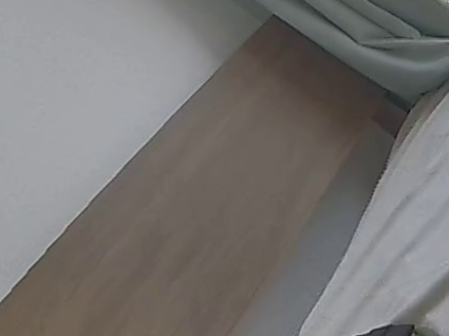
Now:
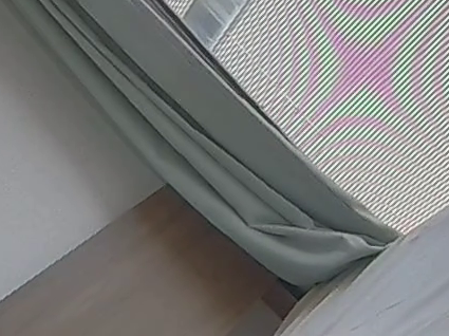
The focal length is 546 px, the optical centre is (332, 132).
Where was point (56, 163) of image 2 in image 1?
[159, 16]
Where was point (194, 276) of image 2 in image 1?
[311, 100]
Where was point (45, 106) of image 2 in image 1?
out of view
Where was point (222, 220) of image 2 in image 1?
[330, 43]
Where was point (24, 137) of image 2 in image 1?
out of view
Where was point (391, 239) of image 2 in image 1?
out of view
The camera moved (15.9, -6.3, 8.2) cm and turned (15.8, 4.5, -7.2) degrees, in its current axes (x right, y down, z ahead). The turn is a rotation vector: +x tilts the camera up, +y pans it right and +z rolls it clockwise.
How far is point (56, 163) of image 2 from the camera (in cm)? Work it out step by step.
In image 1: (159, 16)
Lens distortion: too large to triangulate
Depth by eye ≈ 132.4 cm
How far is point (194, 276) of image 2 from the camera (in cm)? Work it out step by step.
In image 1: (311, 100)
Lens distortion: too large to triangulate
Depth by eye ≈ 130.7 cm
